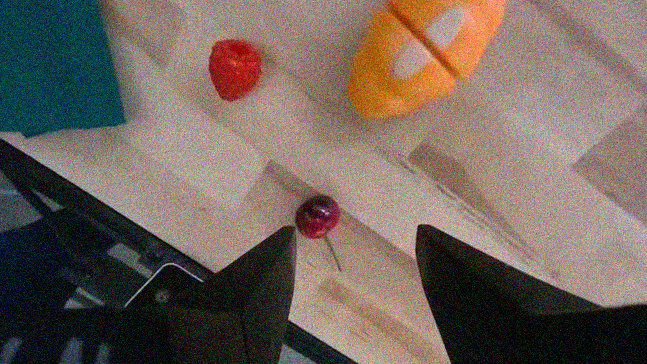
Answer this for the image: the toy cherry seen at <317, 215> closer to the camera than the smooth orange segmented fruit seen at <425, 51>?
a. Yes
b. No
b. No
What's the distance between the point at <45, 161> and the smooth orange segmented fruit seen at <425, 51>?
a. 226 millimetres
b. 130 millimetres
a. 226 millimetres
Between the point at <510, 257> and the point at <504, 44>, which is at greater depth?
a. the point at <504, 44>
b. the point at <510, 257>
b. the point at <510, 257>
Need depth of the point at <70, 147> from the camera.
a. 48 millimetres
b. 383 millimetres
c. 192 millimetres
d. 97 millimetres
c. 192 millimetres
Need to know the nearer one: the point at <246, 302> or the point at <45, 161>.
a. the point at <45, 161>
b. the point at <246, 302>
b. the point at <246, 302>
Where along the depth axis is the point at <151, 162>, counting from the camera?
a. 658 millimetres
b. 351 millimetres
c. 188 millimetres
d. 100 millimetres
c. 188 millimetres
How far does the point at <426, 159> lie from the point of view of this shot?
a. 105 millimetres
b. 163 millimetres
b. 163 millimetres
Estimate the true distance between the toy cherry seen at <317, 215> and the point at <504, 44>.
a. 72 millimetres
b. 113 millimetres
b. 113 millimetres
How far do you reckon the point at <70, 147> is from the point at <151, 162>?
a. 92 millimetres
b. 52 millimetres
b. 52 millimetres
